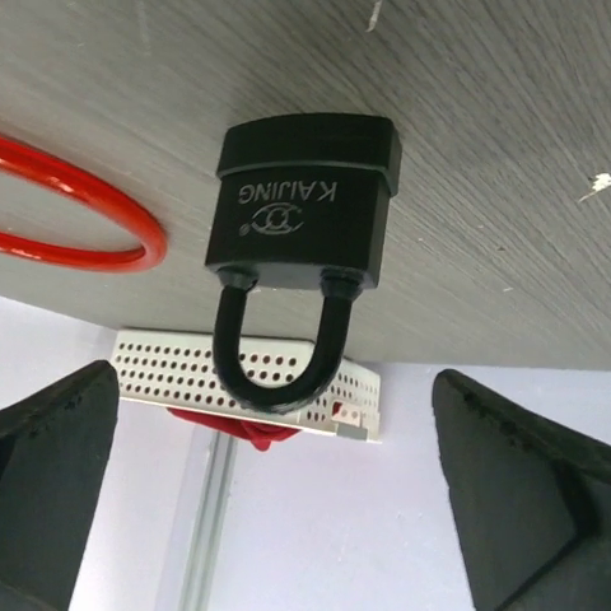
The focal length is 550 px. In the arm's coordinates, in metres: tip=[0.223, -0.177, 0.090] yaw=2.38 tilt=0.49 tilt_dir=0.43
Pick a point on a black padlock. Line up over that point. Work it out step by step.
Black padlock: at (309, 166)
Spot straight below the gripper: (297, 250)
Error right in the picture ≈ -0.001 m
Error up in the picture ≈ 0.003 m
Picture right, in the arm's axes = (cos(yaw), sin(yaw)) = (cos(2.38), sin(2.38)) = (-0.724, 0.690)
Picture up, in the arm's axes = (-sin(yaw), cos(yaw)) = (-0.690, -0.724)
Move = error right * picture right + error up * picture up = -0.001 * (-0.724, 0.690) + 0.003 * (-0.690, -0.724) = (-0.001, -0.003) m
Goal = tip + move = (0.223, -0.177) + (-0.001, -0.003) = (0.222, -0.180) m
Length of the move = sqrt((-0.001)^2 + (-0.003)^2) = 0.003 m
Lined up already (within 0.02 m)? 0.003 < 0.02, so yes
